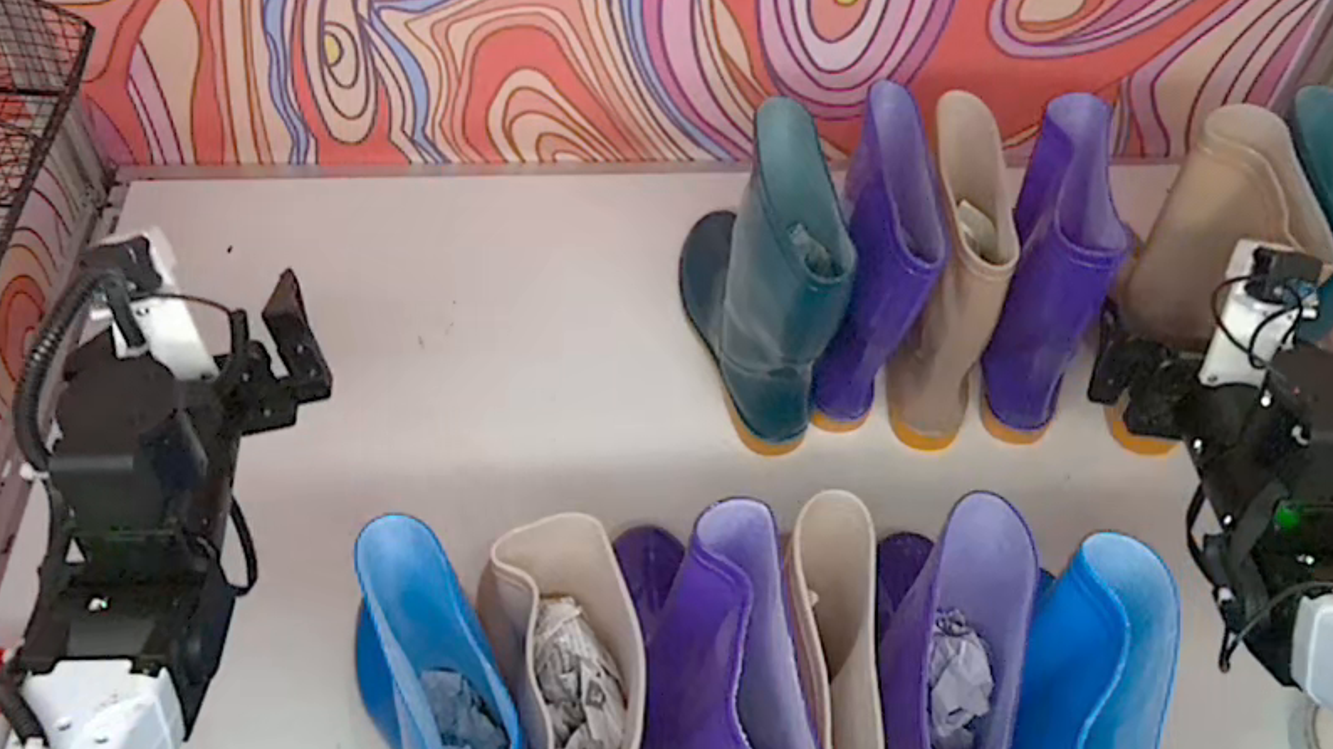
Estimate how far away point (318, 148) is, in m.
1.25
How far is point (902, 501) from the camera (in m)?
0.69
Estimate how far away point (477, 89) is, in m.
1.19
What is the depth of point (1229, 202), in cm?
89.2
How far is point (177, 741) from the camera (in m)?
0.57
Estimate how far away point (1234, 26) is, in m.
1.15
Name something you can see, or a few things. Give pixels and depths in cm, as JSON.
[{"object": "purple boot", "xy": [954, 610], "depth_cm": 75.4}, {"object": "purple boot", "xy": [719, 625], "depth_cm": 69.0}]
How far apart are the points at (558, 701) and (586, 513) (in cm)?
11.5
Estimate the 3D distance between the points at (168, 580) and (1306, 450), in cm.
58.8
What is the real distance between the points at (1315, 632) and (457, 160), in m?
0.88
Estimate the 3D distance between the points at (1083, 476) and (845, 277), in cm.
35.6
